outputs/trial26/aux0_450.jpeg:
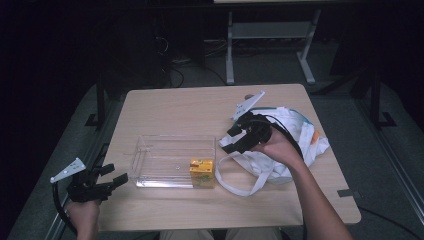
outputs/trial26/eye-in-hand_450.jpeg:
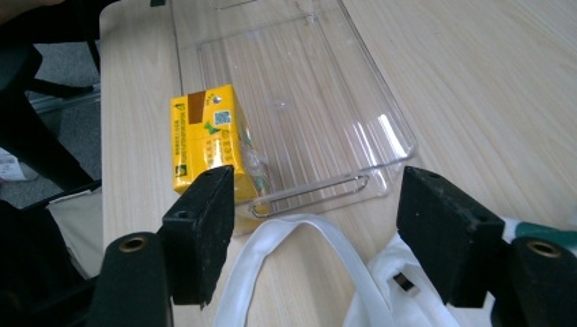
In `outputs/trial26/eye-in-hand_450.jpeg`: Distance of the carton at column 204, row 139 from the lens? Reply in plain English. About 16.8 centimetres.
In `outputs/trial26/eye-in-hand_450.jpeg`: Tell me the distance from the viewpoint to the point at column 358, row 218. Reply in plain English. It's roughly 25.3 centimetres from the lens.
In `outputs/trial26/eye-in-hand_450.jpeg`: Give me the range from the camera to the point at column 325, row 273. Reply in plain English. Somewhere near 23.7 centimetres.
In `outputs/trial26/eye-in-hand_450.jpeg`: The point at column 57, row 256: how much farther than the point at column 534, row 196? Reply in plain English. 10.1 centimetres more distance.
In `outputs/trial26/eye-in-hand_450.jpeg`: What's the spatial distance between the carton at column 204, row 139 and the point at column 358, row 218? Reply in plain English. I get 15.0 centimetres.
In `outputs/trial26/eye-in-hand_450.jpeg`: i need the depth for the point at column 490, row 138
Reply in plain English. 27.2 centimetres, roughly.
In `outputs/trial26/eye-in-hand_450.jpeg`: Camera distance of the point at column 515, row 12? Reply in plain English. 33.7 centimetres or so.
